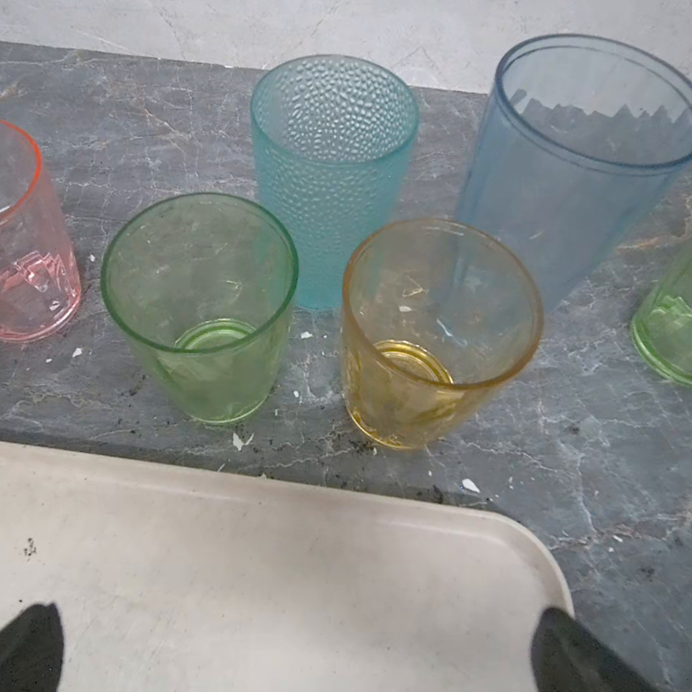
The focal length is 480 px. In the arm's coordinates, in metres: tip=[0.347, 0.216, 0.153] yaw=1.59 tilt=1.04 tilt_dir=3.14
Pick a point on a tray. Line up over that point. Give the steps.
Tray: at (300, 630)
Spot straight below the gripper: (295, 661)
Gap right in the image ≈ 0.002 m
Gap up in the image ≈ 0.011 m
Image right, in the arm's axes = (cos(yaw), sin(yaw)) = (cos(1.59), sin(1.59)) = (-0.019, 1.000)
Image up, in the arm's axes = (-sin(yaw), cos(yaw)) = (-1.000, -0.019)
Move = gap right × image right + gap up × image up = 0.002 × (-0.019, 1.000) + 0.011 × (-1.000, -0.019) = (-0.011, 0.002) m
New position = tip + move = (0.347, 0.216) + (-0.011, 0.002) = (0.336, 0.218) m
Length of the move = √((-0.011)² + 0.002²) = 0.011 m
Lined up before the move (within 0.02 m)? 0.011 < 0.02, so yes
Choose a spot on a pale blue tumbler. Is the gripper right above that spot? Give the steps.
Pale blue tumbler: at (563, 102)
Spot straight below the gripper: (295, 661)
Gap right in the image ≈ 0.120 m
Gap up in the image ≈ 0.203 m
Image right, in the arm's axes = (cos(yaw), sin(yaw)) = (cos(1.59), sin(1.59)) = (-0.019, 1.000)
Image up, in the arm's axes = (-sin(yaw), cos(yaw)) = (-1.000, -0.019)
Move = gap right × image right + gap up × image up = 0.120 × (-0.019, 1.000) + 0.203 × (-1.000, -0.019) = (-0.205, 0.116) m
New position = tip + move = (0.347, 0.216) + (-0.205, 0.116) = (0.142, 0.332) m
Length of the move = √((-0.205)² + 0.116²) = 0.236 m
Lined up (within 0.02 m)? 0.236 ≥ 0.02, so no
